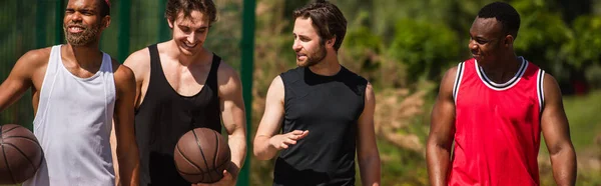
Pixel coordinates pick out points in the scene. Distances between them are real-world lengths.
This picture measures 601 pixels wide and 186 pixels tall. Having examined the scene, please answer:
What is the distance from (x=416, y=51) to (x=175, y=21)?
14.7m

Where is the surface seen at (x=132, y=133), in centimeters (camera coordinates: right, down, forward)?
(-97, 23, 983)

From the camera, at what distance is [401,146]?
2025cm

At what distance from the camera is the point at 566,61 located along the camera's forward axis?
97.0 feet

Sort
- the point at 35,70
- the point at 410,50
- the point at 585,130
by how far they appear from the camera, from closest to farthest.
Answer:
the point at 35,70 < the point at 410,50 < the point at 585,130

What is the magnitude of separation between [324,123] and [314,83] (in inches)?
11.8

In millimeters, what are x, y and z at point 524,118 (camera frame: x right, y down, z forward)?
(1258, 144, 9543)

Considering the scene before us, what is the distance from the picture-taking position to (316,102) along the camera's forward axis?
10.0m

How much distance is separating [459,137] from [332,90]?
33.6 inches

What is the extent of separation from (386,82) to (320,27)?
12.0 metres

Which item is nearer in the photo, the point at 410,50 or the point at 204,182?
the point at 204,182

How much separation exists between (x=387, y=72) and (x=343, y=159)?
1185 centimetres

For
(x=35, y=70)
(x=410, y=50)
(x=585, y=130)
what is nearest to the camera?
(x=35, y=70)

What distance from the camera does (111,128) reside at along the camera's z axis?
9.81 meters

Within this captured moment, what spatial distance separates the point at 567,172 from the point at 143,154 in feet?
8.62

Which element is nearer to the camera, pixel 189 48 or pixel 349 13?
pixel 189 48

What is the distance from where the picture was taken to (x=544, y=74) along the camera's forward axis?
9.75 metres

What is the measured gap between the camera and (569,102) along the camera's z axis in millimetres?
33488

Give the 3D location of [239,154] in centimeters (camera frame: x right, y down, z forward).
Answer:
(-38, 38, 1053)

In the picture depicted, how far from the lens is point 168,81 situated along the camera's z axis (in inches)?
406

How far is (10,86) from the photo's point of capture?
935 centimetres

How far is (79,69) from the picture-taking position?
957 centimetres

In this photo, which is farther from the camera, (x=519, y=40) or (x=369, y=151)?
(x=519, y=40)
